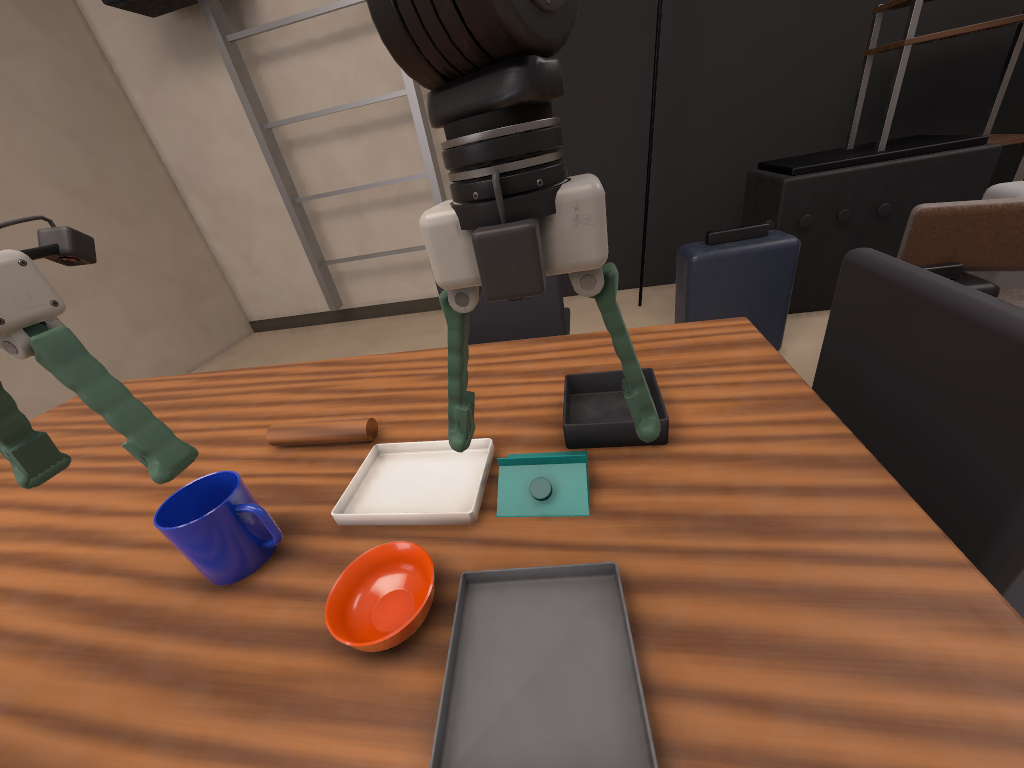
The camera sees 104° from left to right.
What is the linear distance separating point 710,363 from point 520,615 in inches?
23.91

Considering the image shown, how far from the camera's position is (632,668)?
37.5 cm

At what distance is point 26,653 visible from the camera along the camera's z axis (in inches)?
20.00

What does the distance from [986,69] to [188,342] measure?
586.4cm

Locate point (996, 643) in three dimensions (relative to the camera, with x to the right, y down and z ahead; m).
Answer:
(0.420, 0.225, 0.348)

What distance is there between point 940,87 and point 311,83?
13.440ft

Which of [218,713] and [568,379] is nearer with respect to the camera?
[218,713]

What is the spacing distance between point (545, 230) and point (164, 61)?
443.2 cm

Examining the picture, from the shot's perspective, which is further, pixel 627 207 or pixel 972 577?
pixel 627 207

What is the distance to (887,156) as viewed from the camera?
2.015 meters

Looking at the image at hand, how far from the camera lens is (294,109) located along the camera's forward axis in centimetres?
302.0

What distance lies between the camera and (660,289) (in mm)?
3189

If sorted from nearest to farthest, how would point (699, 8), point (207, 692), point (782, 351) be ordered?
point (207, 692) < point (782, 351) < point (699, 8)

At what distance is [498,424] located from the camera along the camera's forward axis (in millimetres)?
750

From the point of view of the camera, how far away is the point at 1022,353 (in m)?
0.463

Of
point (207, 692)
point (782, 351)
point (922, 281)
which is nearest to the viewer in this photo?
point (207, 692)

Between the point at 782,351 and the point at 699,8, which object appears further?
the point at 699,8

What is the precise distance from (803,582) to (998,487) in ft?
1.078

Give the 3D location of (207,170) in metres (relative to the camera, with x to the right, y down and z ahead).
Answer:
(-2.538, -1.780, 3.344)

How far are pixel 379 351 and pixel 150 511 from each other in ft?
8.132

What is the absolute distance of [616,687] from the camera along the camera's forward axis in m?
0.365

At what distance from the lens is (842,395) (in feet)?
2.654

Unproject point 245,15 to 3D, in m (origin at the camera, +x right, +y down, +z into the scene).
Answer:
(-1.832, -2.533, 2.758)
